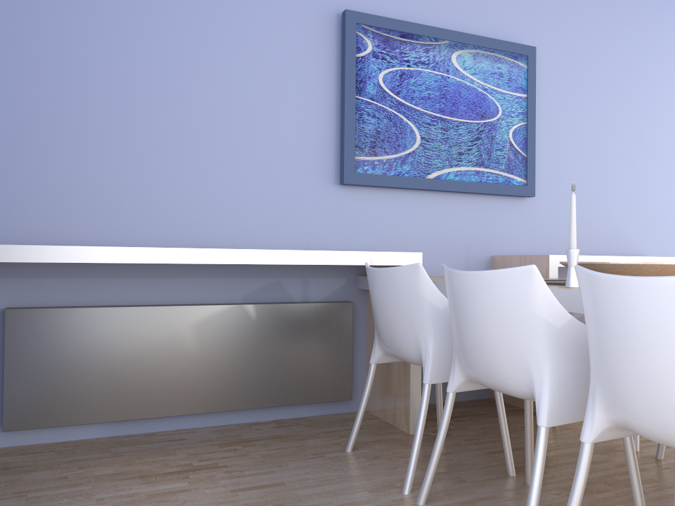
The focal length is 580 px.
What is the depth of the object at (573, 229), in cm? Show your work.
Edge pixels: (573, 181), (571, 287)
Actual size ~ 34.6 cm
Size in pixels = sqrt((573 - 571)**2 + (287 - 181)**2) = 106 px
Distance from the camera = focal length * actual size / size in pixels = 580 * 34.6 / 106 = 189.3 cm
